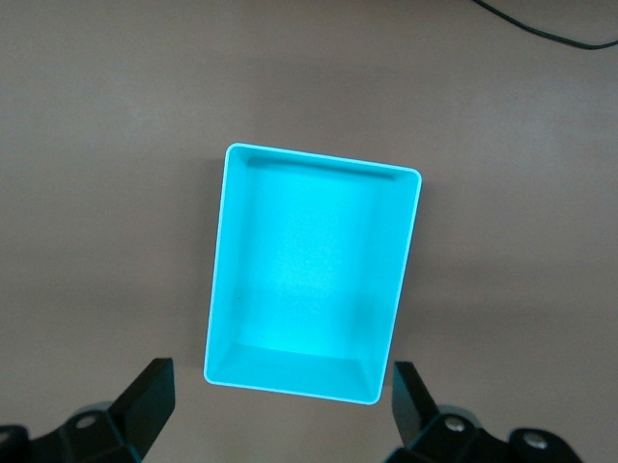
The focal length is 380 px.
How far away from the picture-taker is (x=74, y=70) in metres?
0.526

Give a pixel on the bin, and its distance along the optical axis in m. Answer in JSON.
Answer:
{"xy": [291, 370], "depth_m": 0.539}

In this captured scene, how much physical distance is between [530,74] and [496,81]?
0.048 m

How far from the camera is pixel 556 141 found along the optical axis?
0.536 metres

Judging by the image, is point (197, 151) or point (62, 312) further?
point (62, 312)

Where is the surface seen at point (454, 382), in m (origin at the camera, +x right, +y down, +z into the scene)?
(0.228, 0.238, 0.592)

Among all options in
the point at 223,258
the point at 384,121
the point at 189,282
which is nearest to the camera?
the point at 223,258

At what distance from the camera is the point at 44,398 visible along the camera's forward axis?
60.2cm

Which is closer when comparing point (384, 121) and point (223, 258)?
point (223, 258)

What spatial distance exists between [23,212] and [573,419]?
0.920 m

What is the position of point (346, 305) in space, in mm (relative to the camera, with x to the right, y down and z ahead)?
(53, 111, 573)

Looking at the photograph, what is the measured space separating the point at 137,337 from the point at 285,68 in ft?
1.530

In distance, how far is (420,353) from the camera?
0.585 m

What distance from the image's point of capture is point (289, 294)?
0.572m

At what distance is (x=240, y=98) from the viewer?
0.530 m

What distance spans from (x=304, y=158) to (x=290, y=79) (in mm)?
128

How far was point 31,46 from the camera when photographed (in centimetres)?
52.2

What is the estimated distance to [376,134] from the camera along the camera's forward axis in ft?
1.760
